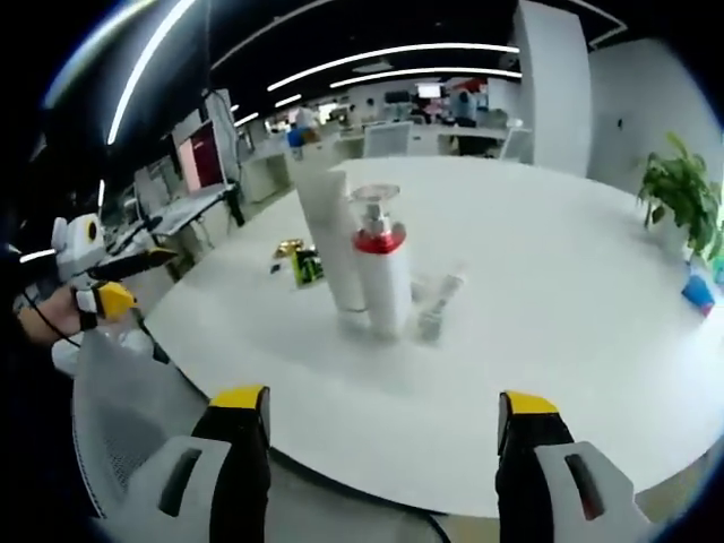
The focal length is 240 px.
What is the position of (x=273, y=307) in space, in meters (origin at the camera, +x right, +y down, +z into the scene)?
(-0.160, 0.041, 0.346)

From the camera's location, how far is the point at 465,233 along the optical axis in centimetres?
42.8

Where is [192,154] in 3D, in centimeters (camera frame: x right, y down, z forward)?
(-65.1, -44.9, 56.8)

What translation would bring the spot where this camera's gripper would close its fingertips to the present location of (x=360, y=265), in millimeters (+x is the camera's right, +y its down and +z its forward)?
(-26, -70, 88)

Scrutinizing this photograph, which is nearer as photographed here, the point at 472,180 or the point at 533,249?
the point at 533,249

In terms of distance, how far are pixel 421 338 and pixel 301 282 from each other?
0.218m

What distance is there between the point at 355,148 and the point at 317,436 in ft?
8.661

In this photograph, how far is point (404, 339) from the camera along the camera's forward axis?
0.885 feet

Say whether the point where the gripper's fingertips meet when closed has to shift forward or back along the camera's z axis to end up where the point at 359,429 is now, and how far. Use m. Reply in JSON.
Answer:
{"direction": "forward", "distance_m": 0.067}

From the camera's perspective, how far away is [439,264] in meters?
0.369

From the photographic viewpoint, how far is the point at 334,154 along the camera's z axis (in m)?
2.373

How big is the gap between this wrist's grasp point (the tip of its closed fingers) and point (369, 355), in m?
0.137

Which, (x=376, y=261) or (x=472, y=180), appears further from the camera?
(x=472, y=180)

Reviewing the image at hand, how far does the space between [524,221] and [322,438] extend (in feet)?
1.766

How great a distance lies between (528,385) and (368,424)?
169 mm

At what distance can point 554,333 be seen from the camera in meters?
0.233

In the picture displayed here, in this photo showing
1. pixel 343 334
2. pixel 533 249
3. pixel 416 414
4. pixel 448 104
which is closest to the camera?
pixel 416 414

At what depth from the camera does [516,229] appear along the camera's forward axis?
423mm

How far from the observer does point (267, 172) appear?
10.434 feet

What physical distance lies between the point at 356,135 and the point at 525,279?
8.548 ft

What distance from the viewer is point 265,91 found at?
12.171 feet

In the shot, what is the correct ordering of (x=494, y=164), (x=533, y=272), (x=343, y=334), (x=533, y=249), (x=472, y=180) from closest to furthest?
(x=343, y=334) < (x=533, y=272) < (x=533, y=249) < (x=472, y=180) < (x=494, y=164)

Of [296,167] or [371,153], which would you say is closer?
[371,153]

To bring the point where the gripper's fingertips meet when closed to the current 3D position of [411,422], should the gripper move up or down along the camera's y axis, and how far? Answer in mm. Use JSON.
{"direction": "down", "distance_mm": 77}

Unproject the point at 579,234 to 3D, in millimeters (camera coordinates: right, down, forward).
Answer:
(452, -103, 382)

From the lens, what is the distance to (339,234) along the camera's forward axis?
0.687 ft

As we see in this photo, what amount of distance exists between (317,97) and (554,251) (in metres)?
6.079
